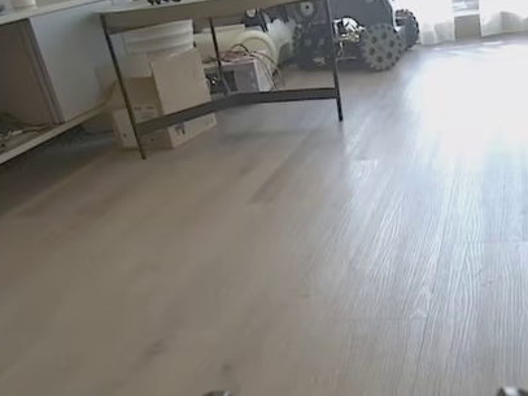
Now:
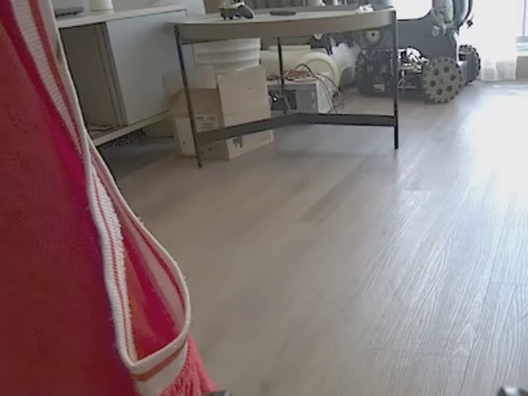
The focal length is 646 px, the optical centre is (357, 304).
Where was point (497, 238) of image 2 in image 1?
[447, 198]
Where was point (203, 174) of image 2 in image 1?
[147, 165]
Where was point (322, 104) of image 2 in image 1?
[262, 83]
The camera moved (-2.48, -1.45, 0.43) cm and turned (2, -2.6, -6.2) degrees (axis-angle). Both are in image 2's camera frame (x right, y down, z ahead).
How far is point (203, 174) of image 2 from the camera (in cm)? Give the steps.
Same point in image 1: (147, 165)
Lens distortion: small
Without the rotation = (147, 165) rotated by (-2, 2.6, 6.2) degrees = (195, 170)
Disparity in x = 195 - 203 = -8 px, too small to triangulate
Depth ≈ 229.0 cm
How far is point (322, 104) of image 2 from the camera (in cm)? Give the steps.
Same point in image 1: (262, 83)
Lens distortion: small
Without the rotation = (262, 83) rotated by (-2, 2.6, 6.2) degrees = (315, 102)
Disparity in x = 315 - 322 = -7 px, too small to triangulate
Depth ≈ 297.9 cm
